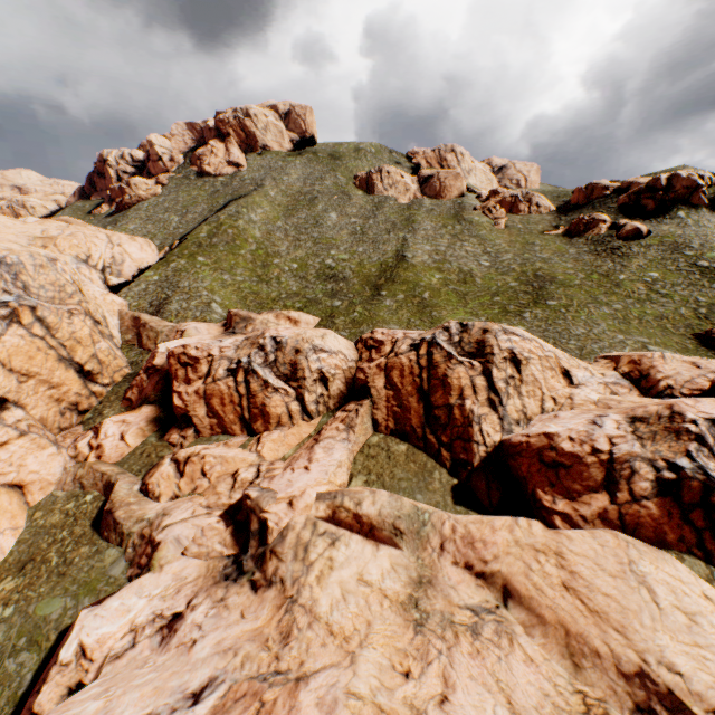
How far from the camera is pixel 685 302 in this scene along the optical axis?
39.7 metres

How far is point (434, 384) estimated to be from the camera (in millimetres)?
27969

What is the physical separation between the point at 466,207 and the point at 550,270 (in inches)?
1089

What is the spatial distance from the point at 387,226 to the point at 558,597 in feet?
206

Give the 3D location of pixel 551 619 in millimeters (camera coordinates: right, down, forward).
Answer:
(8556, 11565, 15781)

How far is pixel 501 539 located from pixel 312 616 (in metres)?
10.5

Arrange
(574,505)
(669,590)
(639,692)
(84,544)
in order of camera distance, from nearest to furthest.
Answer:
(639,692)
(669,590)
(574,505)
(84,544)

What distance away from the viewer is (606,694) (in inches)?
535

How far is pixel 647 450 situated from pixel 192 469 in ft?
96.9

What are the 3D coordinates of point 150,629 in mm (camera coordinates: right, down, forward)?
(-9918, 13019, 17109)

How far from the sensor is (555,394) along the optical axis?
27469 millimetres

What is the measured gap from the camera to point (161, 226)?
2960 inches

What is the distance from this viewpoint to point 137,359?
41.6m

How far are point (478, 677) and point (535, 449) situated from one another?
12.2 m

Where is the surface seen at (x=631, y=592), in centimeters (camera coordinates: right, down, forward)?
(1205, 1033, 1570)

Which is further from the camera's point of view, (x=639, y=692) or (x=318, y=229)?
(x=318, y=229)

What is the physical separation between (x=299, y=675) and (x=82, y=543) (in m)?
19.4

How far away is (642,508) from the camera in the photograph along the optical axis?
61.1 ft

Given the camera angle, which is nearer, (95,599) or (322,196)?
(95,599)

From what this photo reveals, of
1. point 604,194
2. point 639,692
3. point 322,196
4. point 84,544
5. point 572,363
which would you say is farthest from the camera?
point 322,196

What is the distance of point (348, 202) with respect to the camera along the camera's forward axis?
76438 millimetres

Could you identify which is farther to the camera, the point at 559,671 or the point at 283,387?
the point at 283,387

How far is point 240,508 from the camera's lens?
2347 centimetres
